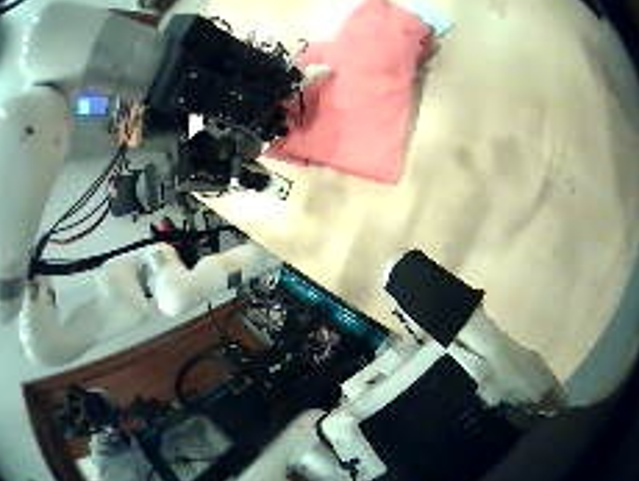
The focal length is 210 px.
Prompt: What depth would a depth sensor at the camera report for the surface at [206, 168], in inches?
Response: 7.8

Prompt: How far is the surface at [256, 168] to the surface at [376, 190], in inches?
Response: 7.8

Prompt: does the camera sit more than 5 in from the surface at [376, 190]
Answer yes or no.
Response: yes

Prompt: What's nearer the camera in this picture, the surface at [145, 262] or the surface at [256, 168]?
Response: surface at [256, 168]

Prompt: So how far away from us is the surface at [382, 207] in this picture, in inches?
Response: 13.5

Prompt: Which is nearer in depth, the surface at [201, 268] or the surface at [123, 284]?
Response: surface at [123, 284]

